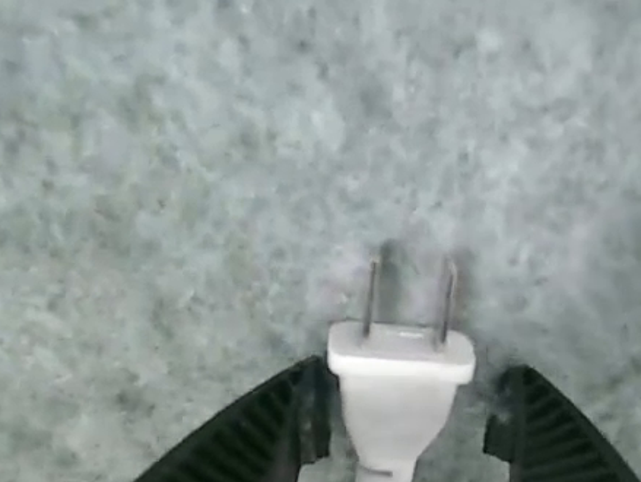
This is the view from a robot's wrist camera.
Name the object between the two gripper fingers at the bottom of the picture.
An electrical plug
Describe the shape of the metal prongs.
The prongs are thin, straight and flat, like narrow blades.
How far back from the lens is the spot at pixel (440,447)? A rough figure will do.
13 cm
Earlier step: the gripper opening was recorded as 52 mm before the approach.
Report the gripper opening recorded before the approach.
The gripper opening was recorded as 52 mm.
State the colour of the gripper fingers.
Black
